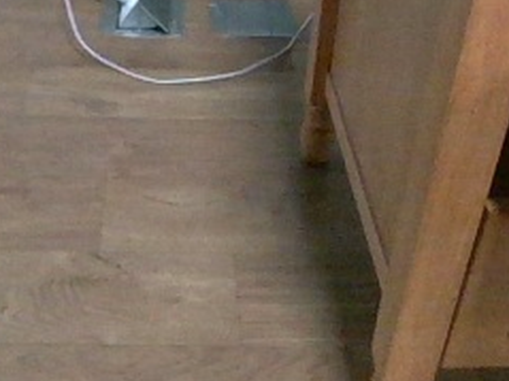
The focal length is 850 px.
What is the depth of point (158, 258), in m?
0.84
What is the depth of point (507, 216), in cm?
50.2
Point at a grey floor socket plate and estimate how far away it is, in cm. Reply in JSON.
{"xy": [237, 18], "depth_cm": 124.6}
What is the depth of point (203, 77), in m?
1.11
